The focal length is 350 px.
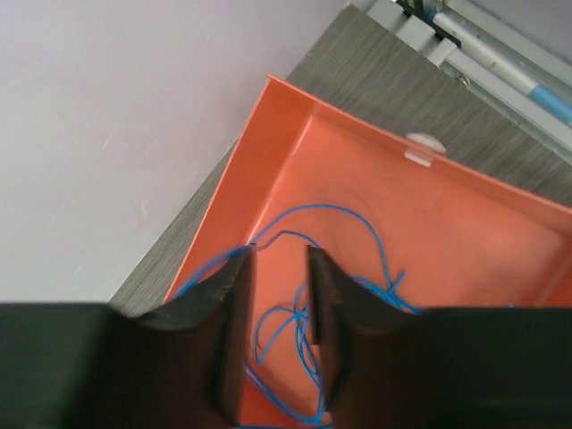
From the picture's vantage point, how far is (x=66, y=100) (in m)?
0.169

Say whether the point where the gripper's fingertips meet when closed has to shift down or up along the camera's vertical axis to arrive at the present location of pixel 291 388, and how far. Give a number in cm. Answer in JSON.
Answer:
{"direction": "down", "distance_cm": 10.4}

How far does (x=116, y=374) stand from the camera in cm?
3.8

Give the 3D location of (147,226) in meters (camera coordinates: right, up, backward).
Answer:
(-0.116, -0.010, -0.291)

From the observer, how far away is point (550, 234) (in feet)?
0.597

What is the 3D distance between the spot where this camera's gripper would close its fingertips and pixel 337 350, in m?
0.079

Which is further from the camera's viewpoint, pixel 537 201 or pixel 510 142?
pixel 510 142

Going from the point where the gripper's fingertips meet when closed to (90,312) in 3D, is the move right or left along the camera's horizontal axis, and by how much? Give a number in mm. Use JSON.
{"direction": "left", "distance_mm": 17}

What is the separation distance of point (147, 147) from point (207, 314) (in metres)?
0.179

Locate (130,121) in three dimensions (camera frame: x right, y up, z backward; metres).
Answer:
(-0.091, 0.054, -0.202)

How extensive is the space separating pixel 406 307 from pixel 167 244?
0.668ft

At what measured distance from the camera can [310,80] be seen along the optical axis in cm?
25.2

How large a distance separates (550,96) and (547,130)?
0.031 metres

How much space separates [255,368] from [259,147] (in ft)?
0.531

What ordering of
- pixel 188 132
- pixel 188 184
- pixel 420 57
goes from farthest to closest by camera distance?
pixel 188 184 > pixel 188 132 > pixel 420 57

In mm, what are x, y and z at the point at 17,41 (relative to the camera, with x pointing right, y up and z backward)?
(-108, 69, -140)

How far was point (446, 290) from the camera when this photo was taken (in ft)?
0.670

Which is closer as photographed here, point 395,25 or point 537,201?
point 537,201

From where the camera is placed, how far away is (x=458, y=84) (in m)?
0.208

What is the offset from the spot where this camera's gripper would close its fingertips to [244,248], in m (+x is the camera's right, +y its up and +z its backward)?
(-0.030, -0.008, -0.117)

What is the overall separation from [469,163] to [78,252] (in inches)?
10.81

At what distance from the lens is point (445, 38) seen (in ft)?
0.764

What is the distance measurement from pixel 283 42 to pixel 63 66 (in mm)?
133

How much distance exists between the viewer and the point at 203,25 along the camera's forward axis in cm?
18.6

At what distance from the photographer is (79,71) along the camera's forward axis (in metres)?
0.163

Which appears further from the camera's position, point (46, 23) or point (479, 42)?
point (479, 42)

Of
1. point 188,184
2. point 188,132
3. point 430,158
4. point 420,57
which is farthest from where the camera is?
point 188,184
